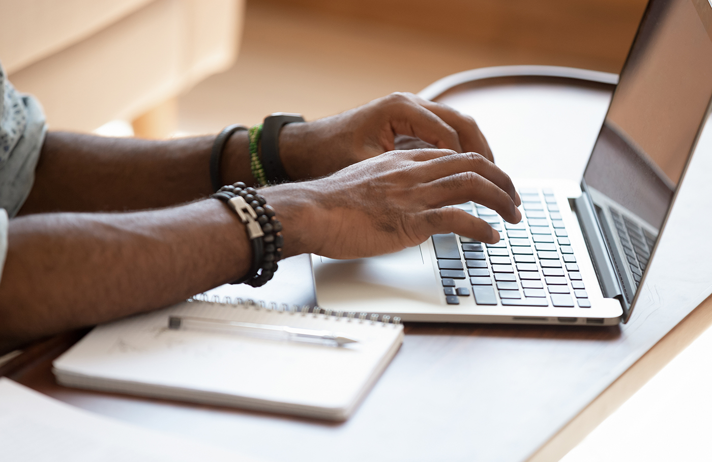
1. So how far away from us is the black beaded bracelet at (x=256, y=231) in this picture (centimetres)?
64.6
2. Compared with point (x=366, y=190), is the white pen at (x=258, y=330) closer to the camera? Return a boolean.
True
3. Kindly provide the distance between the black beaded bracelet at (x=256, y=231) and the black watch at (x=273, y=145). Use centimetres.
18.8
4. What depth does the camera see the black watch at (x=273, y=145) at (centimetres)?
81.9
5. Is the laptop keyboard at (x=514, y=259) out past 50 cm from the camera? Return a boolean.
True
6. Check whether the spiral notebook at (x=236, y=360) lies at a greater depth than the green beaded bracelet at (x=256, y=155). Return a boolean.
False
